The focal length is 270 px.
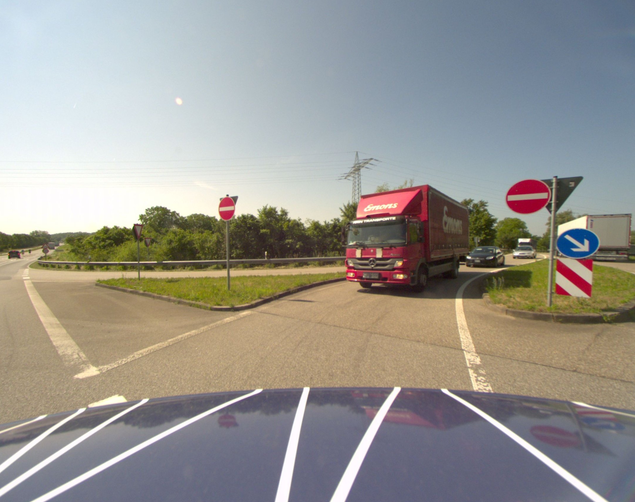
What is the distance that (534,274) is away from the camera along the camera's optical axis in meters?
14.1

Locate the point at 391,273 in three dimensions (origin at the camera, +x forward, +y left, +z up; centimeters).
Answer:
(848, -228, -71)

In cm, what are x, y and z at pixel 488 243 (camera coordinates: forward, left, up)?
(5924, -3664, 169)

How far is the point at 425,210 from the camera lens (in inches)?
371

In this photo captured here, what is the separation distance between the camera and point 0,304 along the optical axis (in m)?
8.34

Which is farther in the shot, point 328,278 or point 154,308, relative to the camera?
point 328,278

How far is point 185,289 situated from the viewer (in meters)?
9.62

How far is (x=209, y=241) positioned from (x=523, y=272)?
2502cm

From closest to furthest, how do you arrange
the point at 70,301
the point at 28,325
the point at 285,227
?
the point at 28,325, the point at 70,301, the point at 285,227

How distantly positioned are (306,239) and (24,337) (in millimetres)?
24614

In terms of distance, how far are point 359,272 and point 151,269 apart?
18.7 meters

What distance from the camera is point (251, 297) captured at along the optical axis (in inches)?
318

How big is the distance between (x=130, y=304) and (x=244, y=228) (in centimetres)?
1849

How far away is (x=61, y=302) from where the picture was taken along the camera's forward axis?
8.49m

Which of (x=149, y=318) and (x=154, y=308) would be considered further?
(x=154, y=308)

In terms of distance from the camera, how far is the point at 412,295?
30.7ft

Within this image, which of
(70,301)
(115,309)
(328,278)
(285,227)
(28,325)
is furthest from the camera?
(285,227)

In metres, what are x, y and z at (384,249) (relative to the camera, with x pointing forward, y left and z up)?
(8.63, -2.12, 0.06)

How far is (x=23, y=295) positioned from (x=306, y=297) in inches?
440

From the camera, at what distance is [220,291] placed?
9011mm

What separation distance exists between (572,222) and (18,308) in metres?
42.1

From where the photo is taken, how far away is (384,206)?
9506 mm

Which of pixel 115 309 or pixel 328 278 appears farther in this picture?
pixel 328 278
